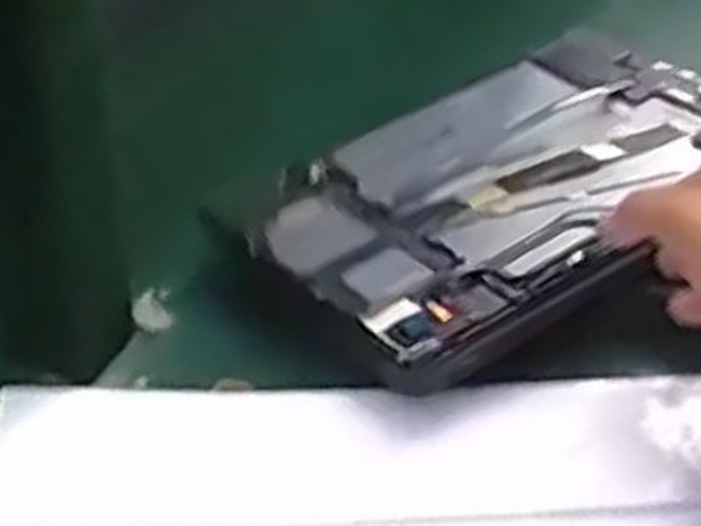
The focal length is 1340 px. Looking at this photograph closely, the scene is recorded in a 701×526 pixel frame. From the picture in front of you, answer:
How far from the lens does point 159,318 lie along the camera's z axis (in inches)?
22.43

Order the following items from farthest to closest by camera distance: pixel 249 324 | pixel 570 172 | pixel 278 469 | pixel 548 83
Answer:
pixel 548 83 → pixel 570 172 → pixel 249 324 → pixel 278 469

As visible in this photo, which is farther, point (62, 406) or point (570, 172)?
point (570, 172)

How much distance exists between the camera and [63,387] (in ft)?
1.73

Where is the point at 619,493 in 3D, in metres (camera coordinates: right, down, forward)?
(0.102, 0.087, 0.506)

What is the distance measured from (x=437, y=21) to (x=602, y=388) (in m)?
0.89

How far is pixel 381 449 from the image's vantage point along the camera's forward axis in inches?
19.99

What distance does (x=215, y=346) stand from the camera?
558 millimetres

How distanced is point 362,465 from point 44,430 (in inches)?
4.69

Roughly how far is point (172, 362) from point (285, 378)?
0.189ft

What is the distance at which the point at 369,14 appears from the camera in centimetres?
140.9

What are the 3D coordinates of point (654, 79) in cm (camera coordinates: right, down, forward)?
(14.9, -9.0, 65.7)

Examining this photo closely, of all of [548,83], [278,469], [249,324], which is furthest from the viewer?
[548,83]

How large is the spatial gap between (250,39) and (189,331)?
0.82 m

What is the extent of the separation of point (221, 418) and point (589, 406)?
0.473 ft

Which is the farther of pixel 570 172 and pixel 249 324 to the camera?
pixel 570 172

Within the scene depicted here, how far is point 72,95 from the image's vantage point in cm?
46.7

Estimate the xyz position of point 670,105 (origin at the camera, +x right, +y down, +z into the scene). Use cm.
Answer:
(15.3, -7.5, 64.2)

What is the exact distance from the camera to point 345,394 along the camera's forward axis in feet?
1.71

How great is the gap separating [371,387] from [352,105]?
94.9cm

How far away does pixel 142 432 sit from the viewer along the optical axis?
1.649 ft

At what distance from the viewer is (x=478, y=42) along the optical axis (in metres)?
1.36

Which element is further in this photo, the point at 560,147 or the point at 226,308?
the point at 560,147
